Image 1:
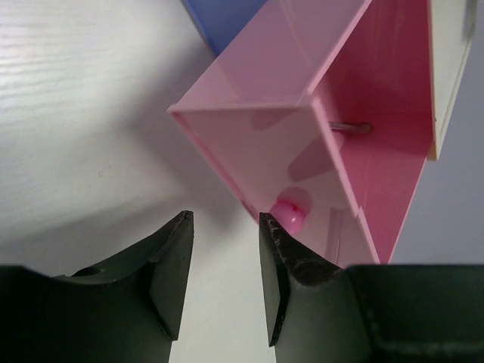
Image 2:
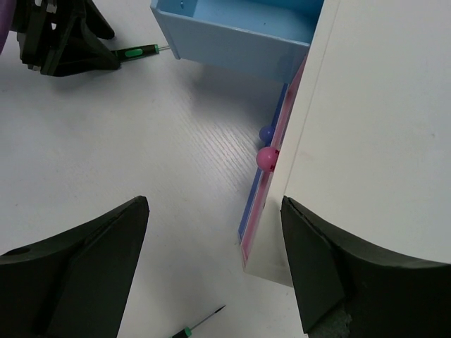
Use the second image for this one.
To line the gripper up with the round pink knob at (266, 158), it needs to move 0.04 metres right.
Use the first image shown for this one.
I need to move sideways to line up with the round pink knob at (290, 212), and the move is 0.03 metres right.
